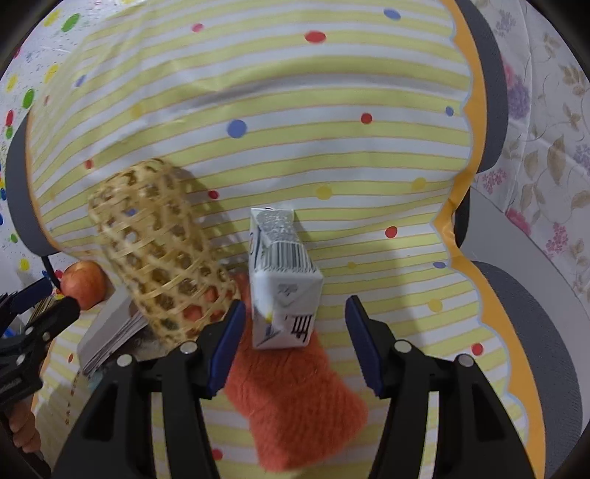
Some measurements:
[request] What's the range from the camera to point [420, 226], in millimetres? Tell me briefly.
[reply] Looks like 229 millimetres.
[request] What's the range from the camera to point [127, 175], in millimetres? Tell me briefly.
[reply] Looks like 103 millimetres.
[request] What's the range from the camera to point [288, 336], in millimetres? Tell me briefly.
[reply] Looks like 143 millimetres.
[request] What's the range from the camera to point [399, 89], in millimetres? Tell me briefly.
[reply] Looks like 130 millimetres.
